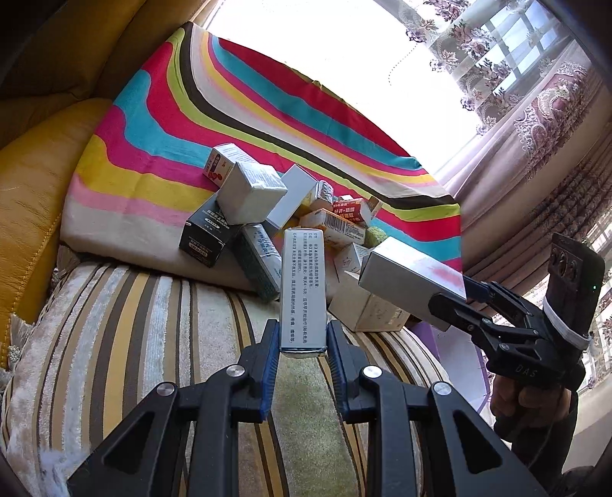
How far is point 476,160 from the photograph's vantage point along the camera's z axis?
561mm

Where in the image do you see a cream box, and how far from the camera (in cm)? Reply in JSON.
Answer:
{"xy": [367, 308], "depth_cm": 23.0}

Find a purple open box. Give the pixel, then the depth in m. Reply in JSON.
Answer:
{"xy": [459, 348], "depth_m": 0.531}

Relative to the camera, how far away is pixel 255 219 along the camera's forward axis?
0.675 ft

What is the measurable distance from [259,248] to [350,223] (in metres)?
0.133

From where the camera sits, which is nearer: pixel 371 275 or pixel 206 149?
pixel 371 275

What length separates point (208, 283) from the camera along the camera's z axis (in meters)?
0.210

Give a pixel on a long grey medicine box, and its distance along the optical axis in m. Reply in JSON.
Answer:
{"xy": [303, 291], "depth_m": 0.123}

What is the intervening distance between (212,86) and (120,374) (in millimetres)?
520

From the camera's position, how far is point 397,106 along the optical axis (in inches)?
24.53

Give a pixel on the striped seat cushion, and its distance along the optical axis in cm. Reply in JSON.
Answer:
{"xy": [134, 325], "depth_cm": 11.7}

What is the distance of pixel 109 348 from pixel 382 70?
0.863 m

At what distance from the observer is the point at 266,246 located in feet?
0.691

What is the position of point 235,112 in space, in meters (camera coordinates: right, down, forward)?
(-0.141, -0.322, 0.413)

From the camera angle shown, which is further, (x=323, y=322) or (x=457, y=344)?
(x=457, y=344)

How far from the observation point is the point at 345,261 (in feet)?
0.953

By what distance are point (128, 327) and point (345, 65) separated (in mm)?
812

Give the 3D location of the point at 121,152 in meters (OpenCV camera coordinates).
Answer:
(-0.211, -0.130, 0.191)

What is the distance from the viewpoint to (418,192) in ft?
2.157

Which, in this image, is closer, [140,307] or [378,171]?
[140,307]

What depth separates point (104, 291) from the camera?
0.407ft
